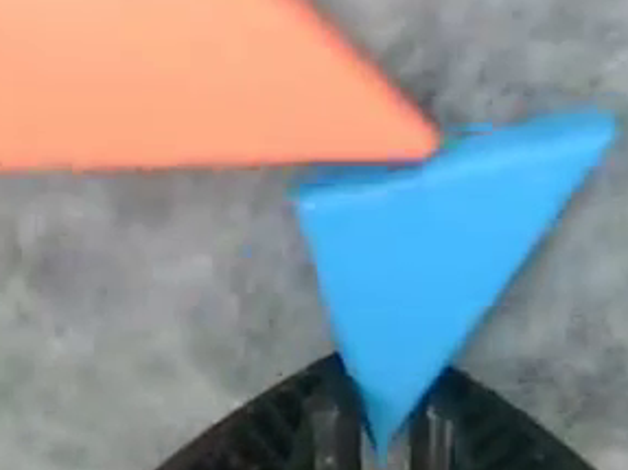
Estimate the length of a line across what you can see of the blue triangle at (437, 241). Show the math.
Actual span: about 2.3 cm
Opposite edges: (339, 168), (502, 290)
Span in the image = sqrt((502 - 339)^2 + (290 - 168)^2) = 204 px
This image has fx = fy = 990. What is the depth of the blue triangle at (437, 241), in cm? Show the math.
Depth = focal length * actual span / span in the image = 990 * 2.3 / 204 = 11.2 cm
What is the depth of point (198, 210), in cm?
11.6
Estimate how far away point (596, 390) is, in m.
0.133
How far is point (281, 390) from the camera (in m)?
0.117
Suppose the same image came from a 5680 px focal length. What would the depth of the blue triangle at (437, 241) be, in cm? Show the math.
Depth = focal length * actual span / span in the image = 5680 * 2.3 / 204 = 64.0 cm
